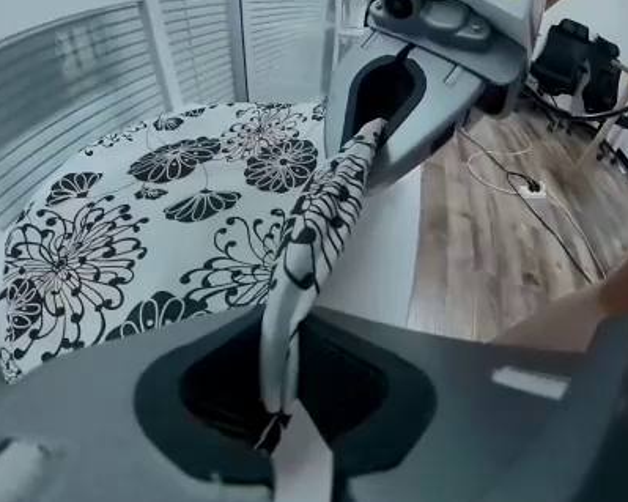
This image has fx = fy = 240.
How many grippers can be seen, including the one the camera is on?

Two grippers

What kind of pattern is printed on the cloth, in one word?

Floral

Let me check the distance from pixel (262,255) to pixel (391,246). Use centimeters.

10.8 cm.

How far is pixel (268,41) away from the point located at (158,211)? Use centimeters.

71.6 cm.

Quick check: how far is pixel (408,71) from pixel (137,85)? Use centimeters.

47.2 cm.

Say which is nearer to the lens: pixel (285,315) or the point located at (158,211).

Pixel (285,315).

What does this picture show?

Two grey grippers hold a bunched-up piece of black and white cloth beside a rounded surface covered in the same print, with window blinds and a wooden floor behind.

